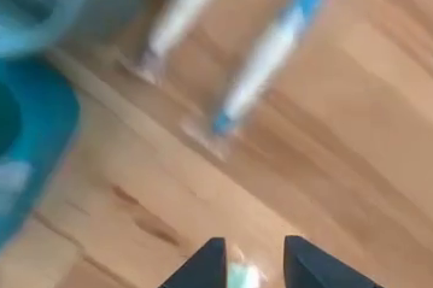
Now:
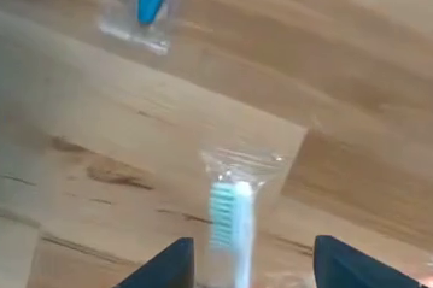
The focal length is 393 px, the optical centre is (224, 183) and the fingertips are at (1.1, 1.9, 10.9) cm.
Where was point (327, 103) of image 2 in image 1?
[330, 225]
